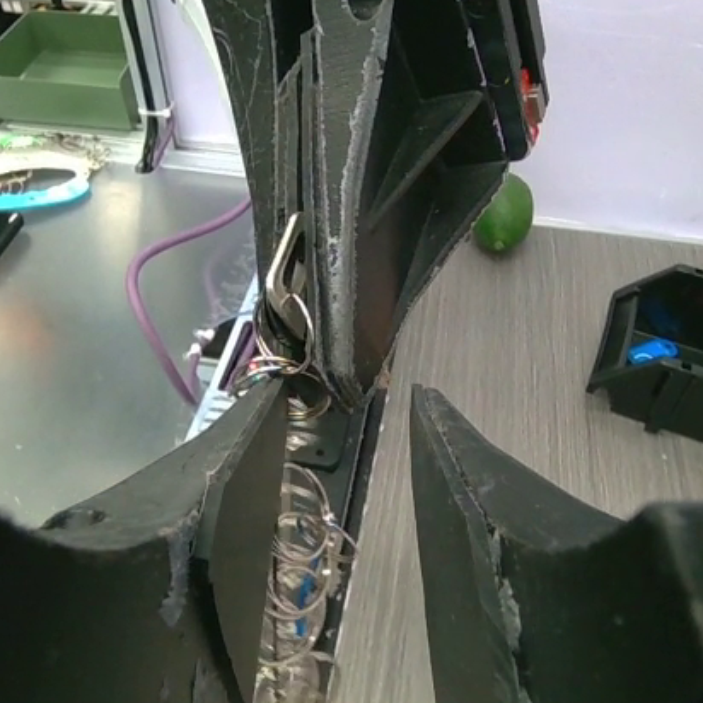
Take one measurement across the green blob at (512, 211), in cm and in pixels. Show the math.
Physical size ≈ 7.3 cm
Edge pixels: (487, 250), (528, 187)
Size in the image = √((528 - 487)² + (250 - 187)²) = 75 px
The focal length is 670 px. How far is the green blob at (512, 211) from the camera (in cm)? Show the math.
Distance = focal length × physical size / size in the image = 670 × 7.3 / 75 = 65.2 cm
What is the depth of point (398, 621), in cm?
41.4
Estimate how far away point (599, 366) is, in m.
0.53
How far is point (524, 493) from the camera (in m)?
0.09
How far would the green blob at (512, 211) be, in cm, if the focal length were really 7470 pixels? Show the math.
Distance = focal length × physical size / size in the image = 7470 × 7.3 / 75 = 727.1 cm
